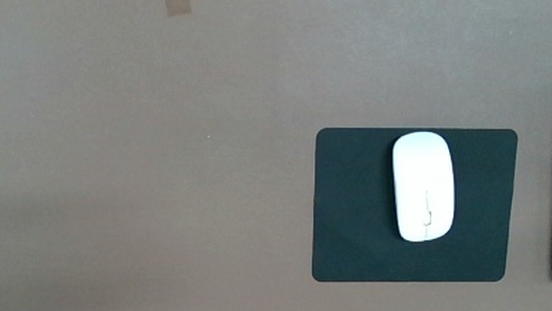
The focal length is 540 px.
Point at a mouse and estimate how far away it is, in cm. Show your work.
Pixel: (420, 154)
Edges: (420, 132), (428, 240)
Size in pixels = √((428 - 420)² + (240 - 132)²) = 108 px
True size ≈ 10.9 cm
Depth = focal length · true size / size in pixels = 540 · 10.9 / 108 = 54.5 cm
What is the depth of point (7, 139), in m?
0.543
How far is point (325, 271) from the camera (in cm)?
56.8
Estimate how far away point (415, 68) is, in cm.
53.3
